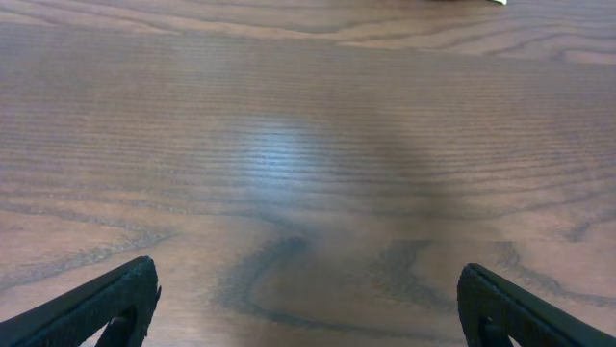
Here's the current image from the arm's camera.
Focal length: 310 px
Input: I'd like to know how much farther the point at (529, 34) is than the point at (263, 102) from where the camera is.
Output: 7.2 cm
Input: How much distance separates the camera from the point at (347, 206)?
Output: 20.2 cm
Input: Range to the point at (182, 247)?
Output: 18.1 cm
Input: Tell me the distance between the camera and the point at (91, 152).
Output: 20.7 cm
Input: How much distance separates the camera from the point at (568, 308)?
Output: 18.1 cm
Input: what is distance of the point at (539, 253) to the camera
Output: 19.7 cm
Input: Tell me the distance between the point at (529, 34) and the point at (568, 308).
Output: 26.4 cm
